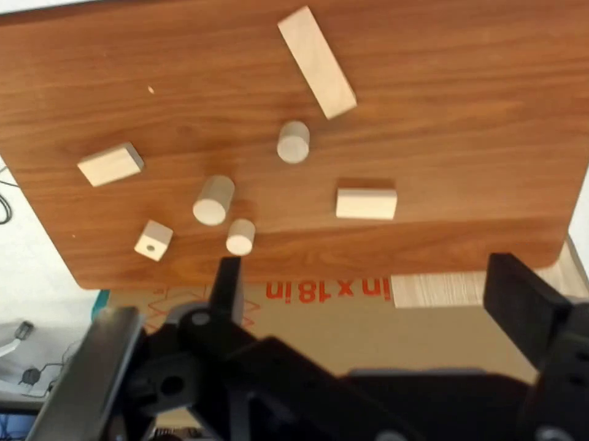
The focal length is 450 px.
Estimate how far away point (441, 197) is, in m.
0.47
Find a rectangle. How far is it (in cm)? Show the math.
Location: (299, 29)
Edge pixels: (301, 71), (333, 55)
Size in the image = sqrt((333 - 301)**2 + (71 - 55)**2) = 36 px
Real size ~ 2.9 cm
Distance = focal length * real size / size in the image = 450 * 2.9 / 36 = 36.2 cm
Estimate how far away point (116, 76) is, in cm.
41.7
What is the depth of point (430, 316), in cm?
52.7
